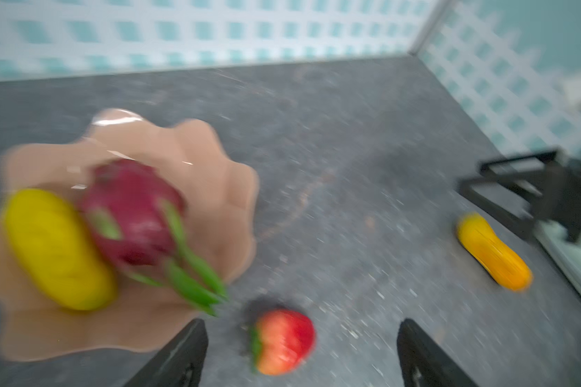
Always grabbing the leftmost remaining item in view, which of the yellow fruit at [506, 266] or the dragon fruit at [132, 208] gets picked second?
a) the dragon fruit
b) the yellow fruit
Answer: b
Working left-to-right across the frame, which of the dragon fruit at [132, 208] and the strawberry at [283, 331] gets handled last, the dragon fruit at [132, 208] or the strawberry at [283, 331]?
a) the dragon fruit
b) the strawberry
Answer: b
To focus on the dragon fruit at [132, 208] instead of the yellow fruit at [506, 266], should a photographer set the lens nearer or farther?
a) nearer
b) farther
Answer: a
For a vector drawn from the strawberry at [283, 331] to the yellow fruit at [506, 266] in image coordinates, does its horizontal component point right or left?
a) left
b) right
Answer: b
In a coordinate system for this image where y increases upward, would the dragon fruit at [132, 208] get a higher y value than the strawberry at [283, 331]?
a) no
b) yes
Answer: b
